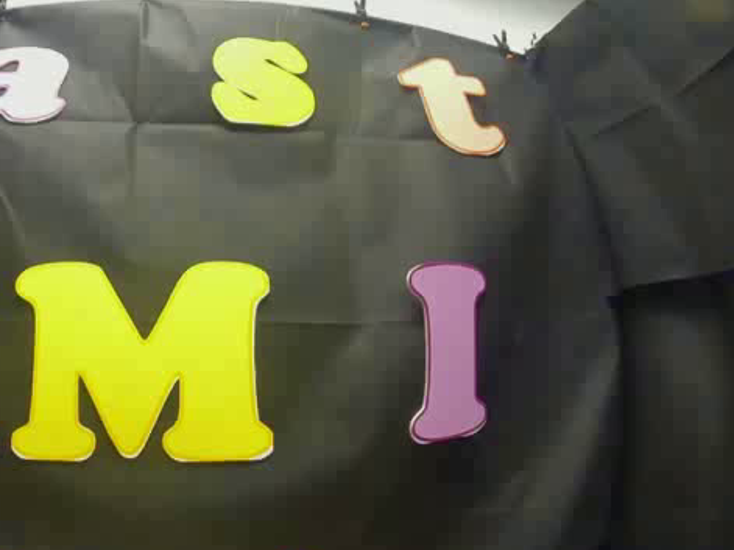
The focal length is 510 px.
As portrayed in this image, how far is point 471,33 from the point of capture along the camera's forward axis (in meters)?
1.21

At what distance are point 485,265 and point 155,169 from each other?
0.57 m

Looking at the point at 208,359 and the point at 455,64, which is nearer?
the point at 208,359

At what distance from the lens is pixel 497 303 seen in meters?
0.84

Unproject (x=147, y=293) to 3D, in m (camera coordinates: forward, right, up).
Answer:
(0.628, -0.294, -0.026)

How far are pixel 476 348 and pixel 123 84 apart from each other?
77.1 cm

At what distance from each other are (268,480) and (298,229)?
0.41 meters

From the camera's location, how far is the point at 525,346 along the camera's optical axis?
2.733 feet

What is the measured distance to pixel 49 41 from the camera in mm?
733

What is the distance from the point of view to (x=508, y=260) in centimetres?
88.1

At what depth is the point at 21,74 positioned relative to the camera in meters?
0.69

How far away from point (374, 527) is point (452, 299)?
40.2cm

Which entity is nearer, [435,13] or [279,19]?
[279,19]

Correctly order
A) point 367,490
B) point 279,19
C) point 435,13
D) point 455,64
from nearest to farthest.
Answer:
1. point 367,490
2. point 279,19
3. point 455,64
4. point 435,13

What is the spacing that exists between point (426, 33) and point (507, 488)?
1077 mm

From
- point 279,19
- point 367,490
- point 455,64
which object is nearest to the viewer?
point 367,490

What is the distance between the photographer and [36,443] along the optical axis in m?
0.50

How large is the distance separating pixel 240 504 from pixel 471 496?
370 millimetres

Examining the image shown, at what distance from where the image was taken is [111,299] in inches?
23.71

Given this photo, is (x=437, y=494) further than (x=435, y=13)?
No

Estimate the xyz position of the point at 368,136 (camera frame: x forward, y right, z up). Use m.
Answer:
(0.888, 0.020, 0.280)

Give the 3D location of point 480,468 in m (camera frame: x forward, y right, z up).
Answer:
(0.738, 0.205, -0.324)

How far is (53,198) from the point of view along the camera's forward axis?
0.63 metres
